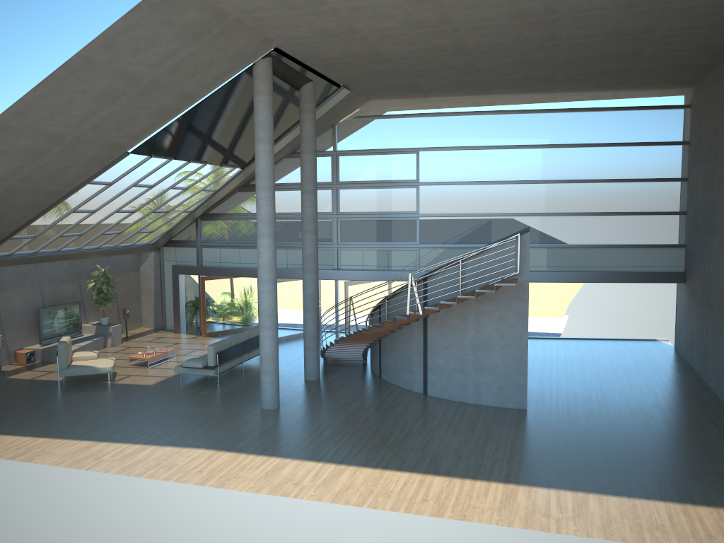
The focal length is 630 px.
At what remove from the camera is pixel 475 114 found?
17.3m

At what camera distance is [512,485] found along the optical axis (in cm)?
904

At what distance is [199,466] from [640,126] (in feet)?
46.4

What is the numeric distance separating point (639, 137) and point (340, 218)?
8.54 meters

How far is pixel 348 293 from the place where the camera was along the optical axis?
1827 centimetres

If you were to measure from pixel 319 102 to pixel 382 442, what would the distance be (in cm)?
893

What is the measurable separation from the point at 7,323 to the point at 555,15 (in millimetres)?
15149

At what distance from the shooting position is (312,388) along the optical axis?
14.2m

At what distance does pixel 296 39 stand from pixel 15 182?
597 centimetres

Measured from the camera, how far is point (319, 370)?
1500 centimetres

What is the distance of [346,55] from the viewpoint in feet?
41.7

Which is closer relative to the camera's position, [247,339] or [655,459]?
[655,459]

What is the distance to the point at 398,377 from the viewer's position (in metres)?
14.2

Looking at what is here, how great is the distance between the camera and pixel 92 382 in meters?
14.8

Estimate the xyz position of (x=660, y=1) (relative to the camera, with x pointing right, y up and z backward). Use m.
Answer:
(4.59, 4.14, -9.63)

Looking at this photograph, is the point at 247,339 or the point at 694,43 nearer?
the point at 694,43

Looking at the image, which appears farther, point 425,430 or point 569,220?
point 569,220

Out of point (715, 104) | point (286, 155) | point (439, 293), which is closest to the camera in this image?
point (439, 293)

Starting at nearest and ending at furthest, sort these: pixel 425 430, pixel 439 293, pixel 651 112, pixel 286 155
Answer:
pixel 425 430 < pixel 439 293 < pixel 651 112 < pixel 286 155

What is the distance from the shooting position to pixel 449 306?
12779 millimetres

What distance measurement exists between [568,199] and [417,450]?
9.73 meters

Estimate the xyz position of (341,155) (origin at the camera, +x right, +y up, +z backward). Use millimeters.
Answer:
(-610, 3401, -18333)

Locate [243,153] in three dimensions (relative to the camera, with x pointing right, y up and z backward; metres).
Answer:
(-3.14, 3.14, -16.61)
